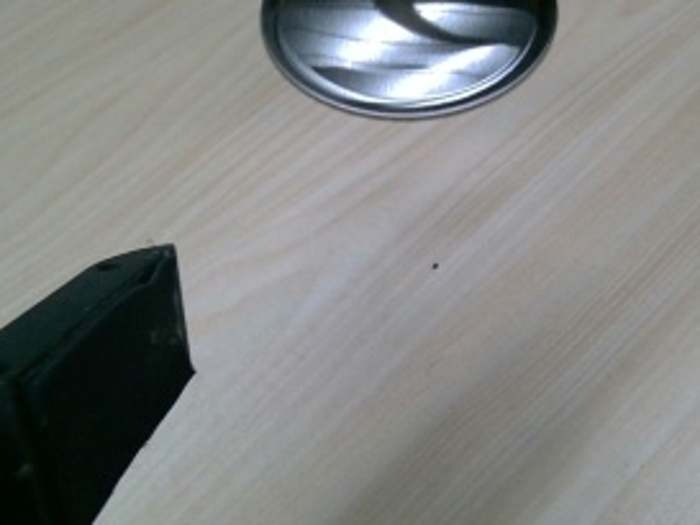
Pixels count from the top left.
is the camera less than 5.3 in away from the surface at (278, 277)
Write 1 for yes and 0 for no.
0
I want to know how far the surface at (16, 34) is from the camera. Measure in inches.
Approximately 12.0 in.
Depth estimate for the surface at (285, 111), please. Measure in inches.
Depth: 10.4 in.
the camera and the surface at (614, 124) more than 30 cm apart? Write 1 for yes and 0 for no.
0
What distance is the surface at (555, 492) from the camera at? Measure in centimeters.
Approximately 17.8 cm.
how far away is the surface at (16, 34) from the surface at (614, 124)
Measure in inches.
I get 11.8 in.
